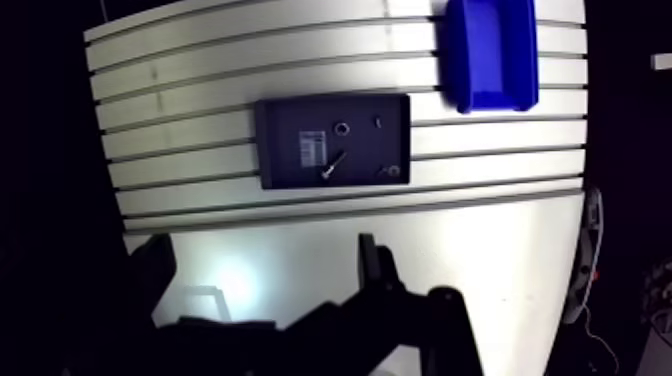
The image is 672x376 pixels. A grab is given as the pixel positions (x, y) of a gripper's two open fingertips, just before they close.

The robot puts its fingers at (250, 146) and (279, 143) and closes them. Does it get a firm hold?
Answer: Yes

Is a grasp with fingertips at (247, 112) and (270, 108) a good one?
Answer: No

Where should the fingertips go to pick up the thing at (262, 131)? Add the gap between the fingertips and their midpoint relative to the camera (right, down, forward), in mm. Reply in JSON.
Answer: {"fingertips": [[253, 147], [276, 144]], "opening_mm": 34, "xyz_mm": [-95, -74, 535]}

